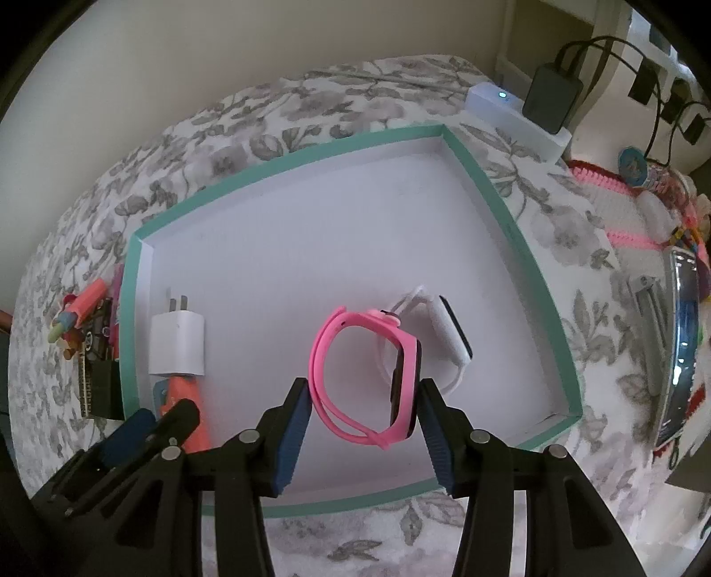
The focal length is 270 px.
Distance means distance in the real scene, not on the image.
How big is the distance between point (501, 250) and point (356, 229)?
0.338 feet

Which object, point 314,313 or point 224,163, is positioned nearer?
point 314,313

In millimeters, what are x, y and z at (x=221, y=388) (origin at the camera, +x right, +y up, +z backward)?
(-94, -51, -164)

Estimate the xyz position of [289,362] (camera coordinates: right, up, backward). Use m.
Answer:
(-0.044, -0.031, -0.164)

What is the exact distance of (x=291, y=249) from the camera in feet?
0.611

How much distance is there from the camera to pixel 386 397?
0.153 m

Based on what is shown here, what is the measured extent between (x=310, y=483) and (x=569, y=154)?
38.8cm

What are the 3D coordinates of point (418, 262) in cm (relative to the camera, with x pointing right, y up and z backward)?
(3.8, 3.2, -17.4)

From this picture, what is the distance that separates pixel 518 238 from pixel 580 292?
0.075 metres

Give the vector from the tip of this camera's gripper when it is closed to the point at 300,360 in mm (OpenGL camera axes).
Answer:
(-38, 7, -35)

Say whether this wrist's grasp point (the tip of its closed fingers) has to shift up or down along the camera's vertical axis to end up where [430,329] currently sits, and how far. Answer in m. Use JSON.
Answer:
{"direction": "up", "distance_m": 0.027}

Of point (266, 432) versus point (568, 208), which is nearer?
point (266, 432)

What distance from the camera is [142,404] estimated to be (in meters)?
0.155

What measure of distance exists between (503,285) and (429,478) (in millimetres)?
129

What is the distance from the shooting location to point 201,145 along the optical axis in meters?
0.249

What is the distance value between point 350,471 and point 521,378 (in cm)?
11.9

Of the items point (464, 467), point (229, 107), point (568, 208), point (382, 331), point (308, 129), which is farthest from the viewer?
point (229, 107)

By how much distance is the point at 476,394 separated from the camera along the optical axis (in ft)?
0.485

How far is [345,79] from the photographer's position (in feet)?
0.848

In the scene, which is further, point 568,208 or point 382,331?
point 568,208

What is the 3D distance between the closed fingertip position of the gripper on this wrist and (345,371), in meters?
0.032

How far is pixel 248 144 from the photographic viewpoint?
0.218 meters

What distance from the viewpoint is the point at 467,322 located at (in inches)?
6.30

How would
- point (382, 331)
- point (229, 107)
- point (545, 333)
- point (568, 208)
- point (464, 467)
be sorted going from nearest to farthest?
point (464, 467) < point (382, 331) < point (545, 333) < point (568, 208) < point (229, 107)

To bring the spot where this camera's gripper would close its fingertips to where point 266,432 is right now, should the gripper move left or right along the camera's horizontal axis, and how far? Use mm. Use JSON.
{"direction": "left", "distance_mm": 32}

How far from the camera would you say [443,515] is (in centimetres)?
12.9

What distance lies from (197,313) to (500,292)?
8.49 inches
